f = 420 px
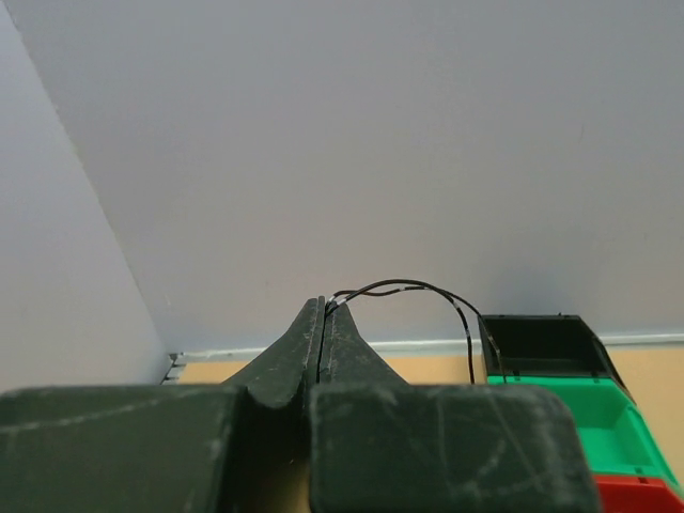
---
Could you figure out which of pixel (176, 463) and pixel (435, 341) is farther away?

Pixel (435, 341) is more distant.

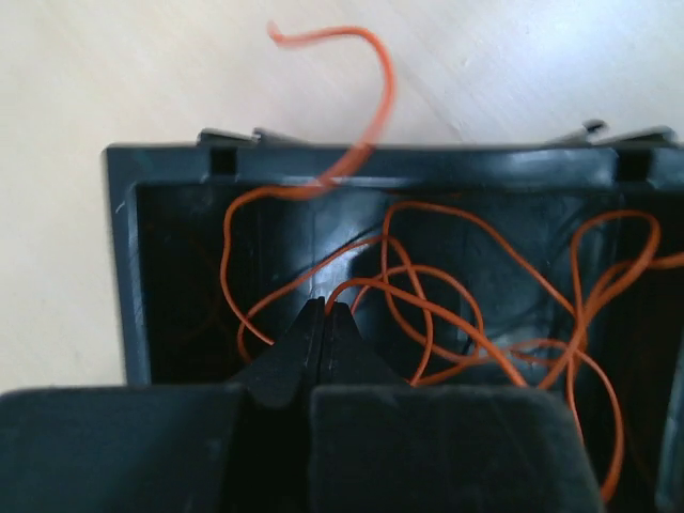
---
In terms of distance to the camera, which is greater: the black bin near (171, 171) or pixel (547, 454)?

The farther one is the black bin near (171, 171).

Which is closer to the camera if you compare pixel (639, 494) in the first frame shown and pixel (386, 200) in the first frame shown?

Pixel (639, 494) in the first frame shown, I think.

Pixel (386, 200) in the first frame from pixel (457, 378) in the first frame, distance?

Somewhere around 28.2 centimetres.

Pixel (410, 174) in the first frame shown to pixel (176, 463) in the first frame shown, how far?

Best guess: 53.9 centimetres.

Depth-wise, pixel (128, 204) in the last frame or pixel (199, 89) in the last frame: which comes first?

The closer one is pixel (128, 204) in the last frame.

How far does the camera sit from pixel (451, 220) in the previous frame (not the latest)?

57.5 centimetres or so.

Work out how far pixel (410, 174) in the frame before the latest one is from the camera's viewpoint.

Looks like 54.4 centimetres.

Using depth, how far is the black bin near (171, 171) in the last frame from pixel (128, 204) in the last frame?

That's roughly 1.5 centimetres.

